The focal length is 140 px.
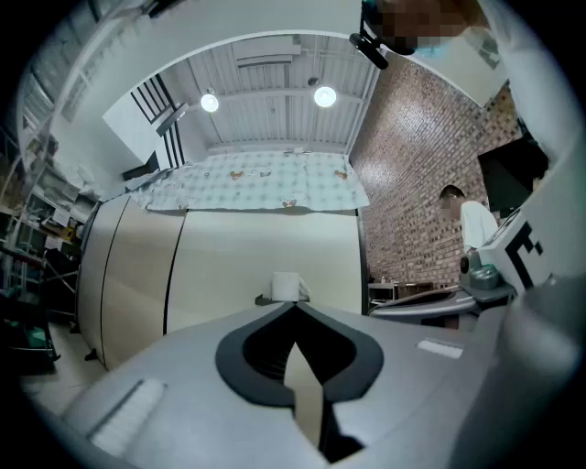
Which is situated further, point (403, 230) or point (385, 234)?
point (385, 234)

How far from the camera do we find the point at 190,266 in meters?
0.548

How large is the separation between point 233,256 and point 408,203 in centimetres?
259.3

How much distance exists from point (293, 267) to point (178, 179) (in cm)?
97.2

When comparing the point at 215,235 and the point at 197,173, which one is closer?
the point at 215,235

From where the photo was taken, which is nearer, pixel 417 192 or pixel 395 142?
pixel 417 192

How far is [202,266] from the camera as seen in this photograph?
54.9 cm

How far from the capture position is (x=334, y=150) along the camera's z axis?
4.527 m

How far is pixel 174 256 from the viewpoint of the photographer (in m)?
0.567

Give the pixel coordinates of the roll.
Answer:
(286, 286)

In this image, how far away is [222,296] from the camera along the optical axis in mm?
503

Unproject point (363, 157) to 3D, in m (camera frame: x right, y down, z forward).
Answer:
(2.102, -2.308, 3.594)

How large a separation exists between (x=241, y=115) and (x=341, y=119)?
10.592 feet

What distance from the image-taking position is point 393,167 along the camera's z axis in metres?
2.239

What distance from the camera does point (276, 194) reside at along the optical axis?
640 mm

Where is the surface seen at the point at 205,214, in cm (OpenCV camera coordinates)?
(-45.1, -9.7, 63.9)

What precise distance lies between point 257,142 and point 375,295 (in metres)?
5.943

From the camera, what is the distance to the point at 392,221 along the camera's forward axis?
7.645ft
